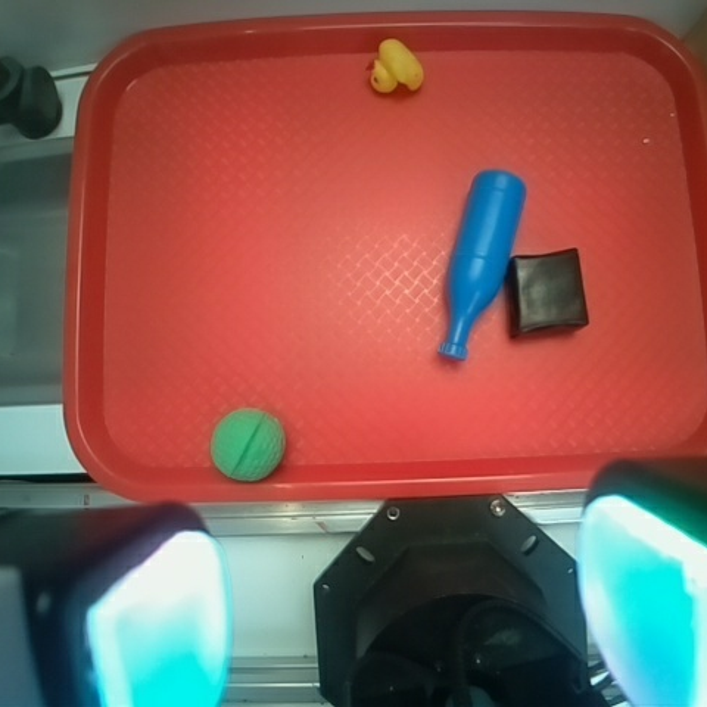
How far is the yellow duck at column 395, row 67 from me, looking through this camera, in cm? 29.6 centimeters
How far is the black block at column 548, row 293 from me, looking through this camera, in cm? 28.2 centimeters
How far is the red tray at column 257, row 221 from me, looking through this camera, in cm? 30.2 centimeters
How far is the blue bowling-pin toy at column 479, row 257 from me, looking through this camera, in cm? 27.7 centimeters
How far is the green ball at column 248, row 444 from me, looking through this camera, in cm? 24.8 centimeters
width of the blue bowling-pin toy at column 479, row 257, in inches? 1.3 inches
